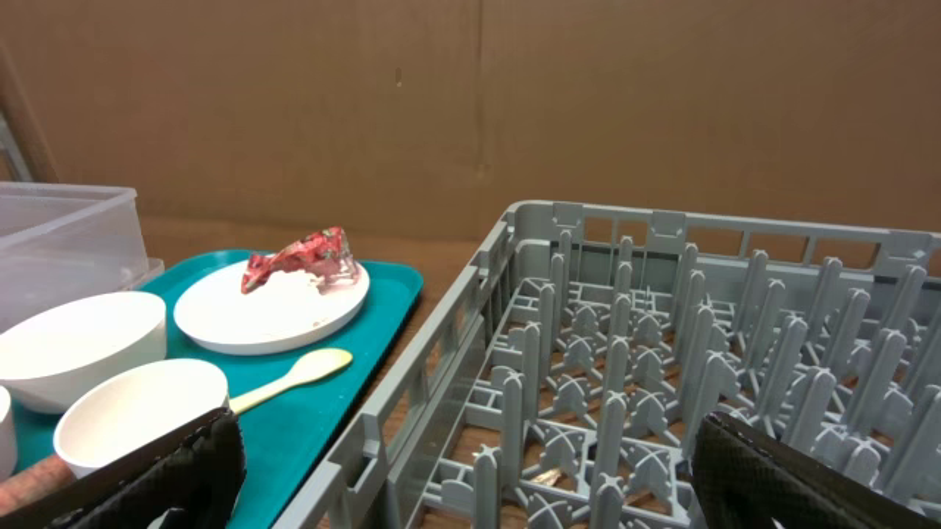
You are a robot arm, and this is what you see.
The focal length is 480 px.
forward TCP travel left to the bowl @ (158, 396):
5.3 inches
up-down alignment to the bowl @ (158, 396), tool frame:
4.1 inches down
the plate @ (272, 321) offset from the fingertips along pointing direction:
12.7 inches
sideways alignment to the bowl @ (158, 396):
6.8 inches left
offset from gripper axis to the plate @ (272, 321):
7.4 inches left / 6.8 inches down
